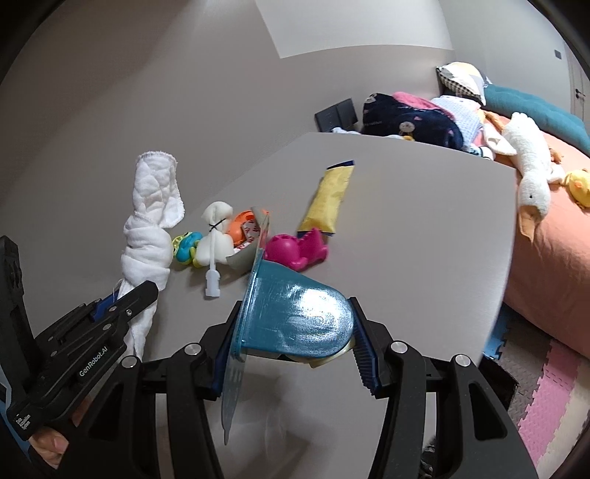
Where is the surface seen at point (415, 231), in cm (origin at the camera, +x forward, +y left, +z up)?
(21.9, -12.7, 1.8)

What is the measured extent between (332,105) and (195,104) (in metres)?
0.393

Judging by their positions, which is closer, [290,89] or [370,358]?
[370,358]

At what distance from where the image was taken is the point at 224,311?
230 mm

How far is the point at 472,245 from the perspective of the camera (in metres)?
0.180

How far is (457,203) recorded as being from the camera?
0.222 meters

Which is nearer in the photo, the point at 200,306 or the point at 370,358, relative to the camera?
the point at 370,358

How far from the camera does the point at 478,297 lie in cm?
14.6

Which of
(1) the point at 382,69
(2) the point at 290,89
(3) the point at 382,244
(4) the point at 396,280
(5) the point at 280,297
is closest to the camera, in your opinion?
(5) the point at 280,297

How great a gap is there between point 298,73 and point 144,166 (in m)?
0.486

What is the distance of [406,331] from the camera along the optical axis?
15.6 centimetres

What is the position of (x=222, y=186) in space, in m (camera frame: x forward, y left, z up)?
(0.453, 0.159, 0.131)

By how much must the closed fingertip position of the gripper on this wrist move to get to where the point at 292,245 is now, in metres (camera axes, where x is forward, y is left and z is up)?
(0.085, 0.005, 0.039)

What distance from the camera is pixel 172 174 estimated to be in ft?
0.568

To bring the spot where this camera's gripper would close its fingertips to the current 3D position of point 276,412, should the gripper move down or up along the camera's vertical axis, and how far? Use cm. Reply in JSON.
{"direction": "down", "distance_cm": 9.2}

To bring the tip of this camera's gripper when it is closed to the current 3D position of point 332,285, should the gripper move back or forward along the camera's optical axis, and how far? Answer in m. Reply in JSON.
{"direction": "forward", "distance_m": 0.081}

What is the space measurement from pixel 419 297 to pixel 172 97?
47.9 centimetres

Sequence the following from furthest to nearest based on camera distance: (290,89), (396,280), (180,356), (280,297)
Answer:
(290,89) > (396,280) > (280,297) > (180,356)

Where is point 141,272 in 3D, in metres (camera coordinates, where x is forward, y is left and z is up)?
(0.155, 0.129, -0.020)

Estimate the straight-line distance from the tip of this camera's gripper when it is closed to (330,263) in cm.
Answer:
10.7

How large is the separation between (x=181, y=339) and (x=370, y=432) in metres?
0.213

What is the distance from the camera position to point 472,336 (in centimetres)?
12.8

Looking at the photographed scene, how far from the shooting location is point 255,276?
96 mm

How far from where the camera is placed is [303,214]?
29.9cm

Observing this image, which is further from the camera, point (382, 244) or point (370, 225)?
point (370, 225)

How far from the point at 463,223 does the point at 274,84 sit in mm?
476

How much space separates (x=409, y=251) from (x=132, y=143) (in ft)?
1.481
